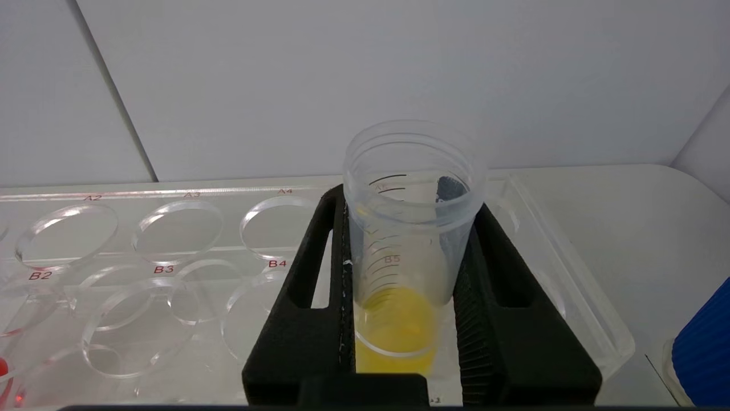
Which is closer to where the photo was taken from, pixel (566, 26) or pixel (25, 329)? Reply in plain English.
Pixel (25, 329), it seems.
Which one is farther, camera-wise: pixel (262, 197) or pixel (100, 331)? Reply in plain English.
Pixel (262, 197), by depth.
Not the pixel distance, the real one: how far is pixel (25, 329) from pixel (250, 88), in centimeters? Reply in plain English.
It's about 16.1 cm.
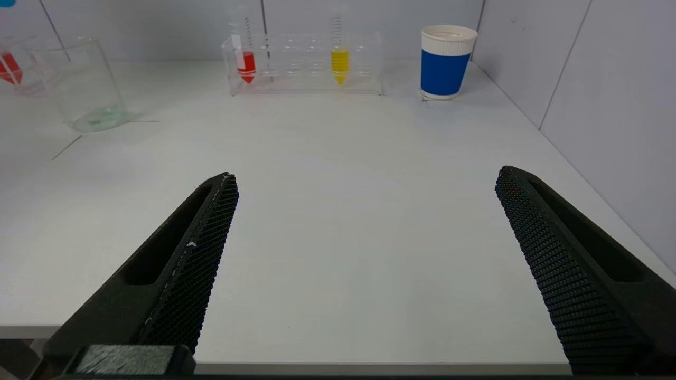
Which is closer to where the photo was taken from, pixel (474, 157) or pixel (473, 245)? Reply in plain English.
Pixel (473, 245), it seems.
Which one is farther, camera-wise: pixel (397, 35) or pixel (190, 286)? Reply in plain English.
Pixel (397, 35), by depth.
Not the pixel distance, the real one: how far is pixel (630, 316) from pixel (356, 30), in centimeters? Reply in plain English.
It's about 66.8 cm.
